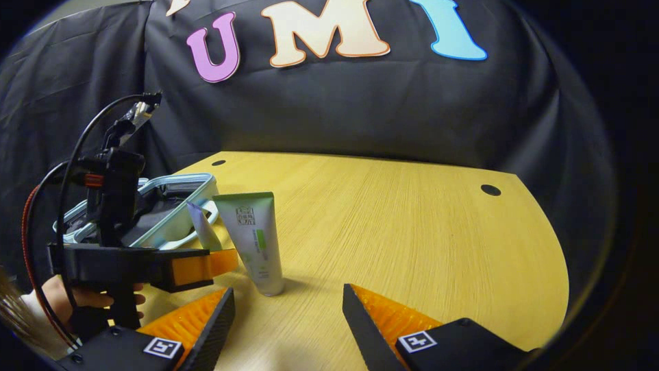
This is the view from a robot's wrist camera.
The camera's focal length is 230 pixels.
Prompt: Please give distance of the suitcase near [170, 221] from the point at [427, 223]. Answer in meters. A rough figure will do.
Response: 0.44 meters

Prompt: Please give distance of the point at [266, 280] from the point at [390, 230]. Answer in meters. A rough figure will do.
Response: 0.22 meters

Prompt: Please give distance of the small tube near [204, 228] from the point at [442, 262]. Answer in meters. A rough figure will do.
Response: 0.33 meters

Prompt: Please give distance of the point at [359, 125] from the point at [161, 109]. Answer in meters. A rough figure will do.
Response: 0.95 meters

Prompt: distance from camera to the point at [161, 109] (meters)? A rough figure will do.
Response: 0.80 meters

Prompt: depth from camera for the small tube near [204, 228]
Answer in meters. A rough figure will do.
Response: 0.23 meters

